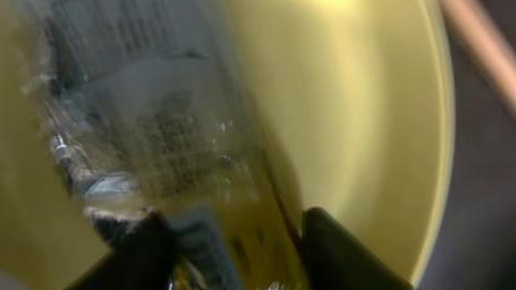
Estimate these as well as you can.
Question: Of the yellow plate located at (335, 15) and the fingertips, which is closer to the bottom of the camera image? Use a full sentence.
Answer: The fingertips are closer to the bottom edge than the yellow plate located at (335, 15).

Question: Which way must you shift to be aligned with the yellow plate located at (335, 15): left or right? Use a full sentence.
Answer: The side of the gripper that the yellow plate located at (335, 15) is on is the right.

